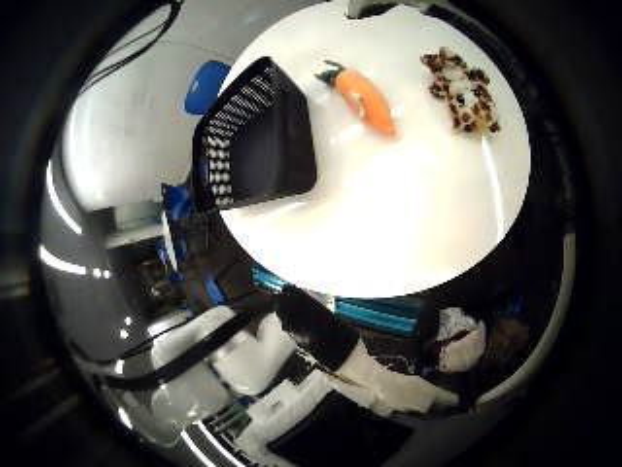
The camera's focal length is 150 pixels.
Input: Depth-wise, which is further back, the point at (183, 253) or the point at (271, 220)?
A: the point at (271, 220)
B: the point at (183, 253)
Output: B
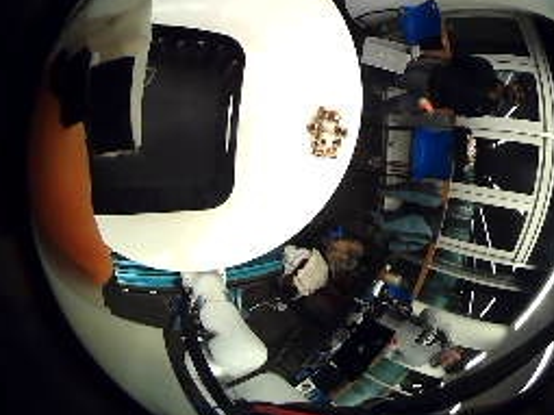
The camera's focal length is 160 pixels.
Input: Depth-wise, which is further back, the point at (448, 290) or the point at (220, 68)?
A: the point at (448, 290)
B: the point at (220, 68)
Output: A
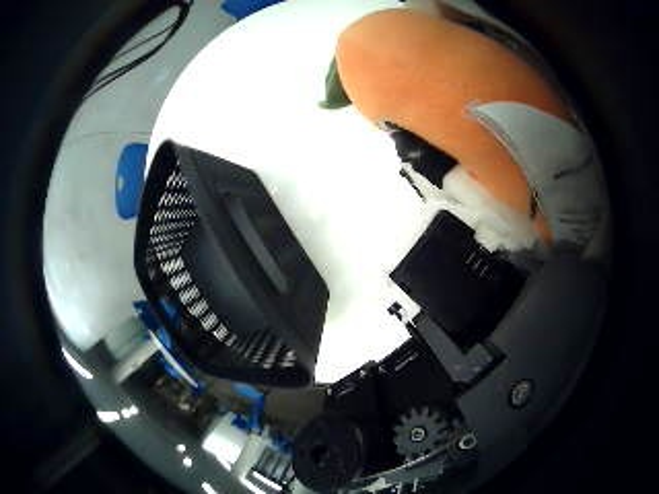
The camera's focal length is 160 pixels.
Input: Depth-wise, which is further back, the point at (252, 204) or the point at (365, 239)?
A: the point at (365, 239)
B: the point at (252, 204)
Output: A
